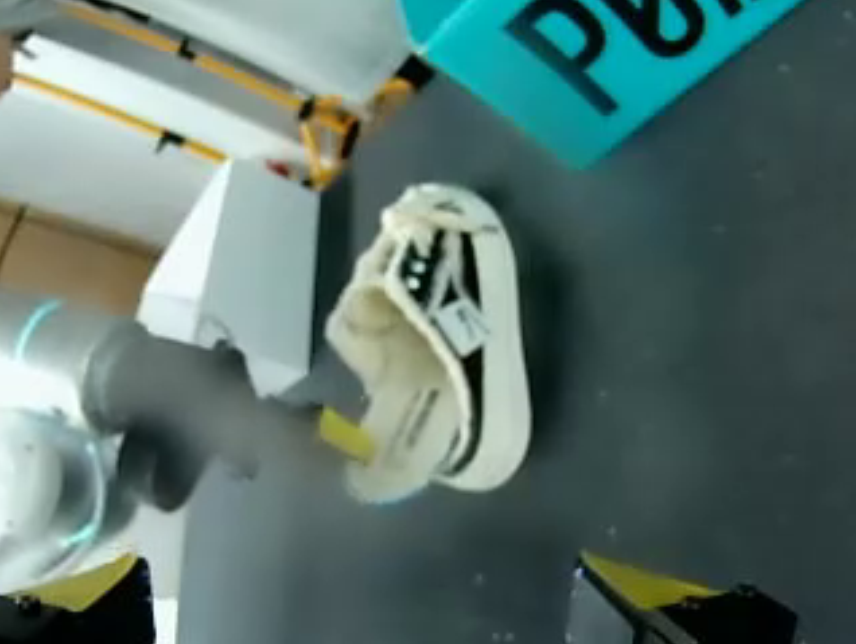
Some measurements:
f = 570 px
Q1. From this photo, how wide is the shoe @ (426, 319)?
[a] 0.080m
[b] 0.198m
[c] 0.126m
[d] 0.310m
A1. c

